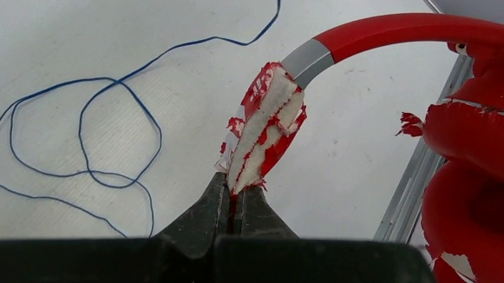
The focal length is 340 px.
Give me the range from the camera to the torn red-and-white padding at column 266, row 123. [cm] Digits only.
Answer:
11.3
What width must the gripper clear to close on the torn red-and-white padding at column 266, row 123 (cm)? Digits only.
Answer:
2.1
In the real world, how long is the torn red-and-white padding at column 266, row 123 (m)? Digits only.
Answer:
0.043
